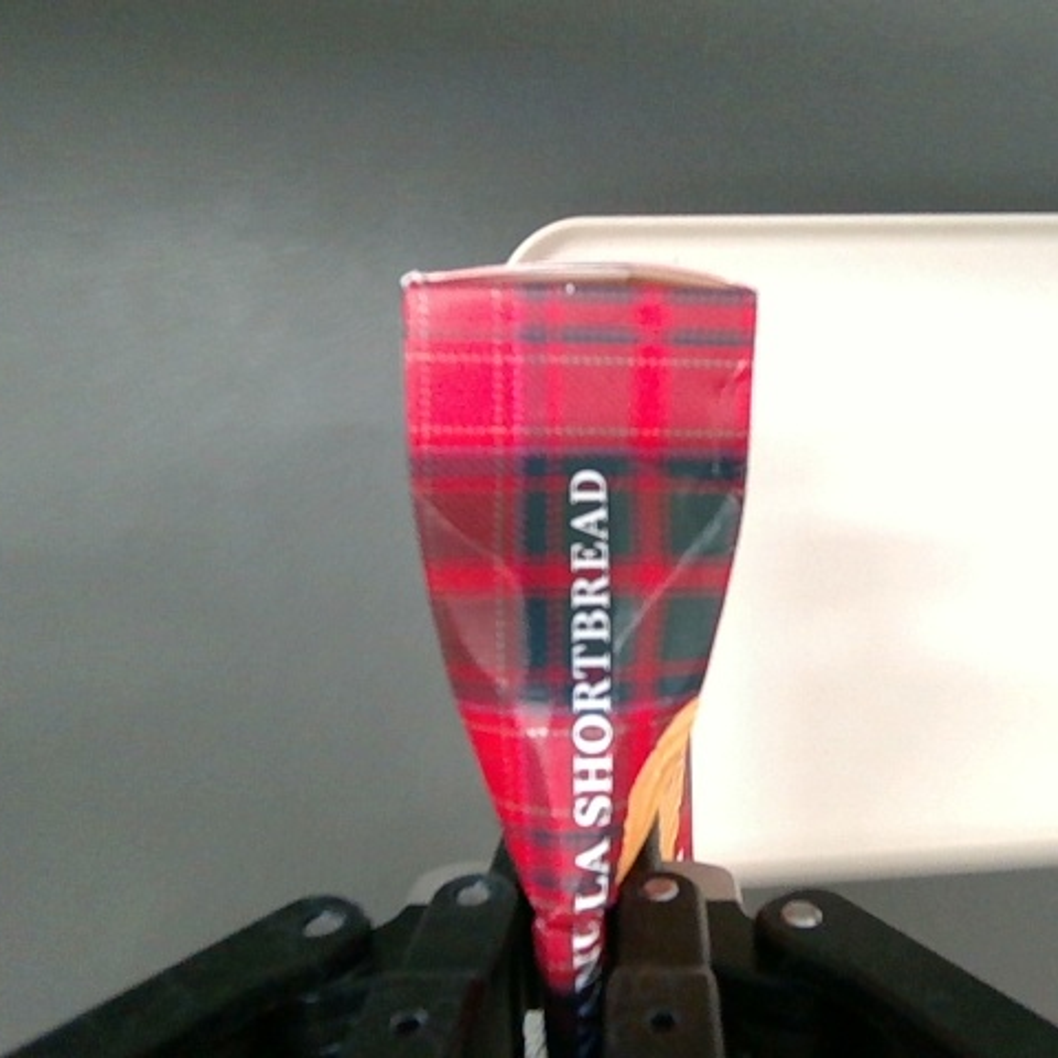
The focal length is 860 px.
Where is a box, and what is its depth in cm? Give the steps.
Pixel: (585, 574)
Opposite edges: (579, 274), (579, 1012)
Apparent size = 1012 - 274 = 738 px
True size ≈ 9.3 cm
Distance from the camera = focal length × true size / apparent size = 860 × 9.3 / 738 = 10.8 cm
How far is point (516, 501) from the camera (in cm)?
10.1
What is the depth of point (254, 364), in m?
0.328
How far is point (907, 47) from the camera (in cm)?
33.2
